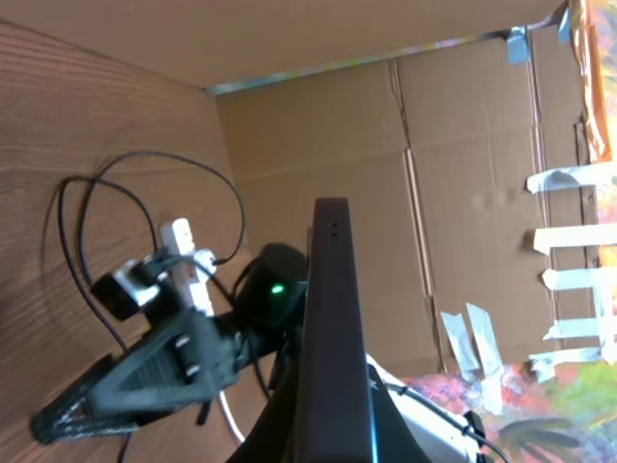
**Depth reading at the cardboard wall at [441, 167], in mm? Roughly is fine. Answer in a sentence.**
The camera is 983 millimeters from the cardboard wall at [441, 167].

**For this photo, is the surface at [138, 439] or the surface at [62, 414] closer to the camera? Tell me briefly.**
The surface at [62, 414], by the look of it.

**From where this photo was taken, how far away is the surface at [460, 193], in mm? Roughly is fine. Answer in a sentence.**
The camera is 989 millimeters from the surface at [460, 193].

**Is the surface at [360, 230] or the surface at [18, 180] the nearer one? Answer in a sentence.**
It looks like the surface at [18, 180] is nearer.

